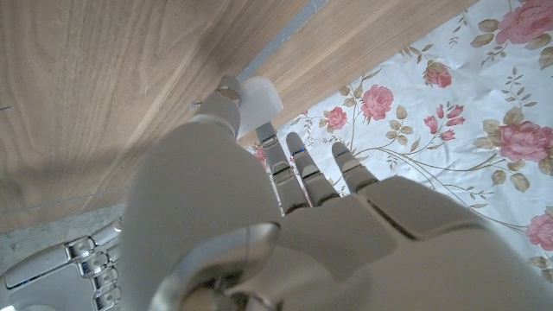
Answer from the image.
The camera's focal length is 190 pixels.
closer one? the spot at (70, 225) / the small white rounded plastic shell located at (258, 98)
the small white rounded plastic shell located at (258, 98)
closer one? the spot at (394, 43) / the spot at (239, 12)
the spot at (239, 12)
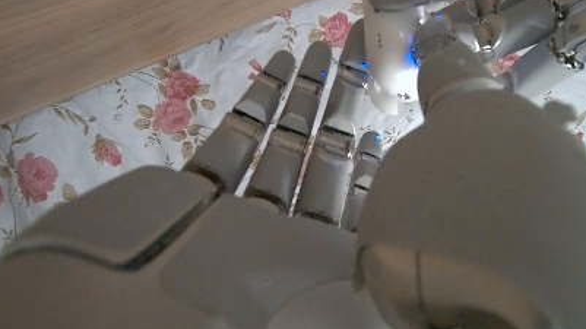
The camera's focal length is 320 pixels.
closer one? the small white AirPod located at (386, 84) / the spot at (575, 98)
the small white AirPod located at (386, 84)
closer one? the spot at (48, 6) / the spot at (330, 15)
the spot at (48, 6)
